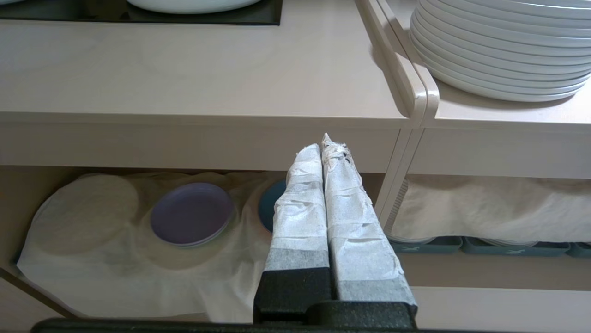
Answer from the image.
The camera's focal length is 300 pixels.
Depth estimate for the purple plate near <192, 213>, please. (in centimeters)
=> 74.0
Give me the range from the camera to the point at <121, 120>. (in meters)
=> 0.346
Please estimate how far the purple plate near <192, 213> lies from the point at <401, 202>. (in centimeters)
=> 49.7
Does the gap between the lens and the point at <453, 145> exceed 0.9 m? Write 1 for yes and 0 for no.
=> 0
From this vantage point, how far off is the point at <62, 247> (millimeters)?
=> 676
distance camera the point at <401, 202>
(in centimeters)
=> 61.8
